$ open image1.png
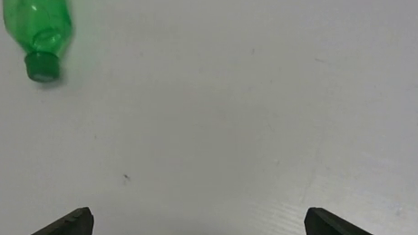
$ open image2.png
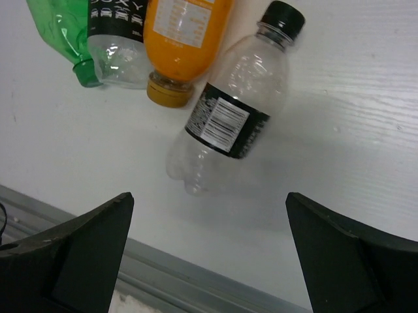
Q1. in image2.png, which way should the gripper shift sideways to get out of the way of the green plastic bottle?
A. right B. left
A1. A. right

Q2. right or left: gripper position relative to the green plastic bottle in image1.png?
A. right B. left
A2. A. right

